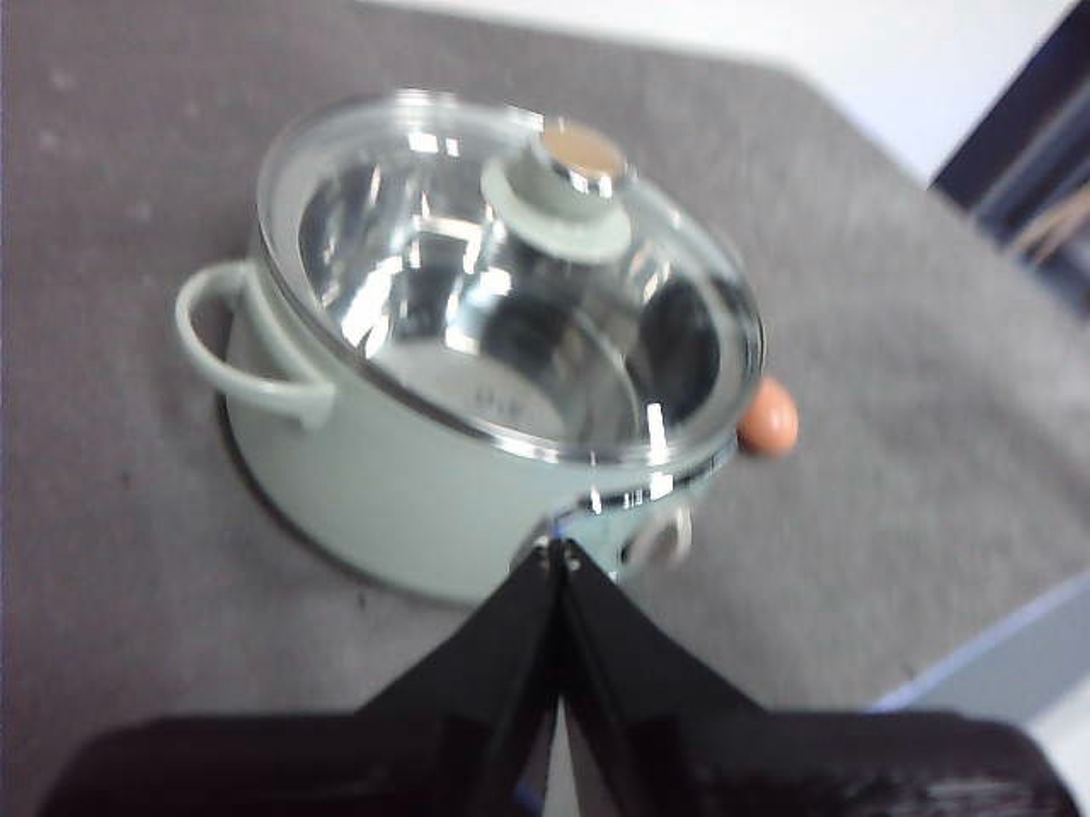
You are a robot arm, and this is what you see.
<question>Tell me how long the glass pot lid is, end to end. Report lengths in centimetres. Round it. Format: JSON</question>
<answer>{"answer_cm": 24}</answer>
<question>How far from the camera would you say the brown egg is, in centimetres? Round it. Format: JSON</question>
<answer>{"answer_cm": 53}</answer>
